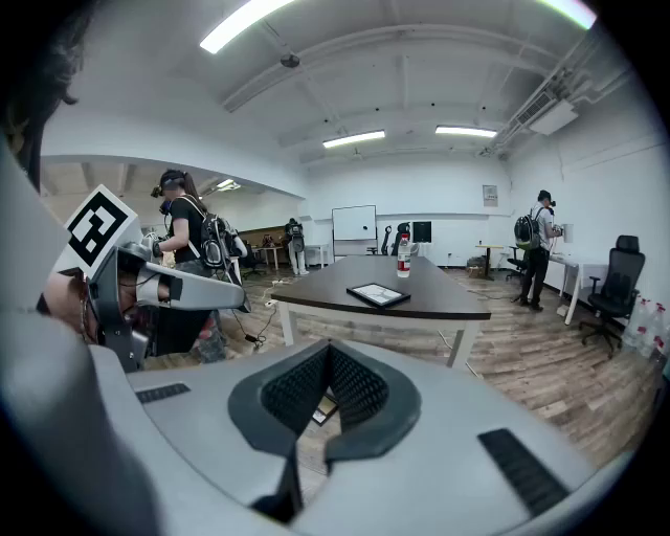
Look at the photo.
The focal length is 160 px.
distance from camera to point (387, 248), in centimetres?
376.8 centimetres
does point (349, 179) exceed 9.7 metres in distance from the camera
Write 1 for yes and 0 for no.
0
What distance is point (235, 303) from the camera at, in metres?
0.144 metres
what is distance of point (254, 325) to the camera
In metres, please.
1.778 metres
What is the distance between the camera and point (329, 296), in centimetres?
60.3 centimetres
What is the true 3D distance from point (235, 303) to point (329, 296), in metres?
0.474 metres
